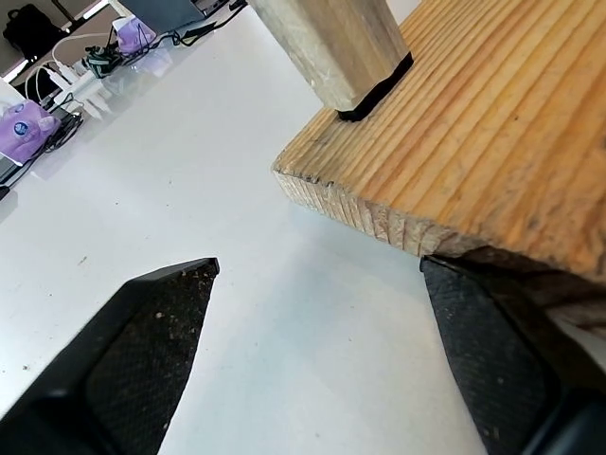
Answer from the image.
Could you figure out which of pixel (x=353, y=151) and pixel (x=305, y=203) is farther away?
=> Pixel (x=305, y=203) sits farther back.
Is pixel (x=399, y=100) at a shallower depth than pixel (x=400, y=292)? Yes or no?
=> No
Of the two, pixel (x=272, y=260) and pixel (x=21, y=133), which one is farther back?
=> My answer is pixel (x=21, y=133).
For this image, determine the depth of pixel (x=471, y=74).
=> Its depth is about 111 mm.
